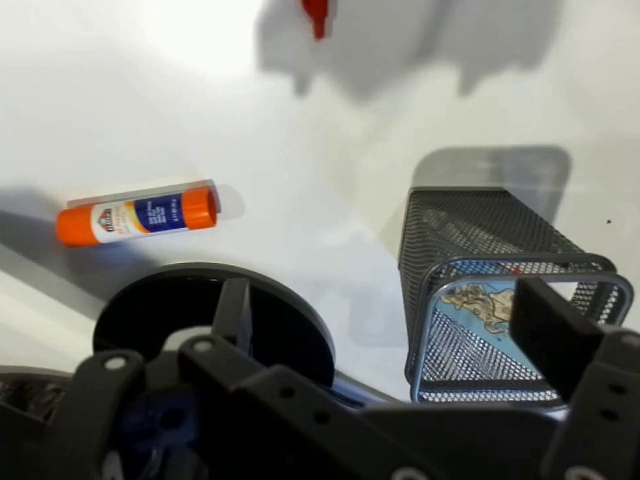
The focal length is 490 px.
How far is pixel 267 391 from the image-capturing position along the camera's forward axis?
9.1cm

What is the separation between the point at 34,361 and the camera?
0.407 metres

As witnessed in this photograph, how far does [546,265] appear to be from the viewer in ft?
0.821

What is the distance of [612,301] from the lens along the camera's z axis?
0.270 meters

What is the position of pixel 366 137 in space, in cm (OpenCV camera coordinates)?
(3.0, -6.7, 32.1)

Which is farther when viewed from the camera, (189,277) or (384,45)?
(189,277)

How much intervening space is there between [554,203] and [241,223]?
22.2 cm

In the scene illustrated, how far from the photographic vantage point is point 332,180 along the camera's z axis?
336mm

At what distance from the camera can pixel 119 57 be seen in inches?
11.16

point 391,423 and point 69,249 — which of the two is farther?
point 69,249

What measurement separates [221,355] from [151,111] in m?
0.234

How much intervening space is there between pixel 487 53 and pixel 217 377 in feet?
0.888

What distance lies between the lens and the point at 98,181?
324 mm

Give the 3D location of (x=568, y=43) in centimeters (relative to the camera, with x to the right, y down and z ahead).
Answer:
(14.6, -11.6, 30.0)

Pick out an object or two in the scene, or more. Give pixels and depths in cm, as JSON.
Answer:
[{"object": "orange-ended glue stick", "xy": [137, 217], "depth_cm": 31.1}, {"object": "bluish printed card", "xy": [482, 303], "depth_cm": 31.0}]

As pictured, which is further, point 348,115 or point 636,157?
point 636,157

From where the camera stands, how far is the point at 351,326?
40.8 centimetres

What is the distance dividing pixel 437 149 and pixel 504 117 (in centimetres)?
4.5
